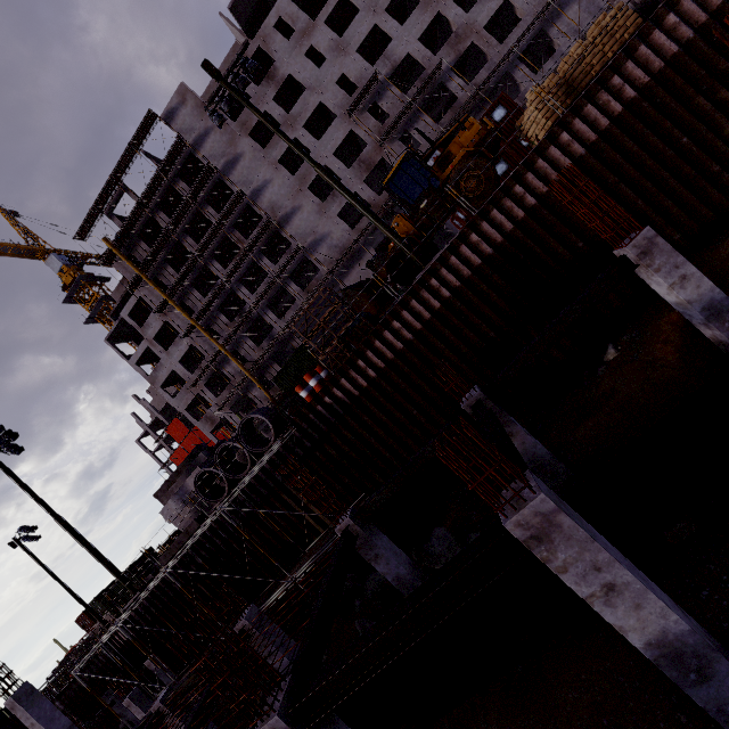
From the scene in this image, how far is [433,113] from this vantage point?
38688mm

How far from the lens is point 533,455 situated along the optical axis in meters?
9.00

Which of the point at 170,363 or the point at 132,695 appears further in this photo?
the point at 170,363

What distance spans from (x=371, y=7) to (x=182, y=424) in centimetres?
6621

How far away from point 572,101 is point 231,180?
34.1m

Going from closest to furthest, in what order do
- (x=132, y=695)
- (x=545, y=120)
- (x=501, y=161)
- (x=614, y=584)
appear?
(x=614, y=584), (x=545, y=120), (x=132, y=695), (x=501, y=161)

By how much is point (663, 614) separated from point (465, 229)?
443 inches

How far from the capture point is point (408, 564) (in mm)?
10383

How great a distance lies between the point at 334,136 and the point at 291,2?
40.5ft

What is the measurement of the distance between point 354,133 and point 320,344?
104 feet

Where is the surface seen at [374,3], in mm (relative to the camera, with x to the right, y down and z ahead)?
(872, -32485, 32844)

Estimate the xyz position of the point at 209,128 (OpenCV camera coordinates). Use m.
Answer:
(-15.80, -24.01, 37.03)

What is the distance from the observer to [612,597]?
4.16 meters

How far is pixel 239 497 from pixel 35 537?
2912cm

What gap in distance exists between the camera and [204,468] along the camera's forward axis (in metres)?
16.4

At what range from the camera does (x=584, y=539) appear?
4.11 metres

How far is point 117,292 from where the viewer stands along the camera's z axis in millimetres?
50656

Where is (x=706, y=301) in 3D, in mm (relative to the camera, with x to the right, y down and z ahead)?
(7388, -1364, 7867)

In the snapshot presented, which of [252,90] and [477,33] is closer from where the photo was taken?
[477,33]

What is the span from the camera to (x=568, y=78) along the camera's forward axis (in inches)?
492

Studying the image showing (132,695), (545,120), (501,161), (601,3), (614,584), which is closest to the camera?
(614,584)

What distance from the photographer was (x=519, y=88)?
3341 cm

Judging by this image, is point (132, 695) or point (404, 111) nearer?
point (132, 695)
